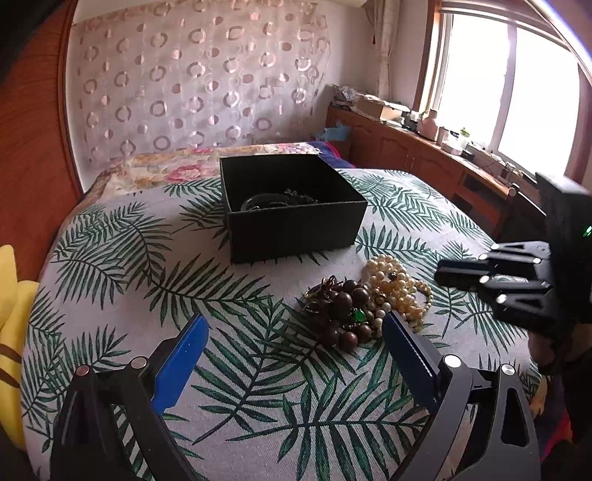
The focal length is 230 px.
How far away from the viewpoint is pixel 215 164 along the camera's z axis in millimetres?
1058

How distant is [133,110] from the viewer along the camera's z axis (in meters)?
1.24

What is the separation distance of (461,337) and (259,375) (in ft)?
0.60

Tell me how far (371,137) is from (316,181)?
1.63m

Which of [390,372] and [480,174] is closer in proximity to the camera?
[390,372]

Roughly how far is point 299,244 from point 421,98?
2.06 meters

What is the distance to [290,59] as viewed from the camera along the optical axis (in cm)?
145.9

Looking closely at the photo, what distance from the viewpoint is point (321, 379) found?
13.5cm

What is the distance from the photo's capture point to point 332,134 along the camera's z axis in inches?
66.77

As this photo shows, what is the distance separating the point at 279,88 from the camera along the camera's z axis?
5.407 feet

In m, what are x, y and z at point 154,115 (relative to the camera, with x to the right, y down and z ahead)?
(-1.174, -1.127, 1.364)

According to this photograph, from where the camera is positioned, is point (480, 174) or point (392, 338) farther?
point (480, 174)

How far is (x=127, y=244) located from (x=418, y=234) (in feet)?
1.18

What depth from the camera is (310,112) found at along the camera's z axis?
6.206 feet

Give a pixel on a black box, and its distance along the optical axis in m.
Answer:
(292, 207), 0.177 m

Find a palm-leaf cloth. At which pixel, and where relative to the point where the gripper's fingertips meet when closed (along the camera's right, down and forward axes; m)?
(118,259), offset (-0.184, -0.027, 0.054)

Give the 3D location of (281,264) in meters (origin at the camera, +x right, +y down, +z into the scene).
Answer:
(-0.013, 0.012, 0.209)

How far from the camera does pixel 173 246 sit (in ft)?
0.69

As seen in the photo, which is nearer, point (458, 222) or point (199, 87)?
point (458, 222)
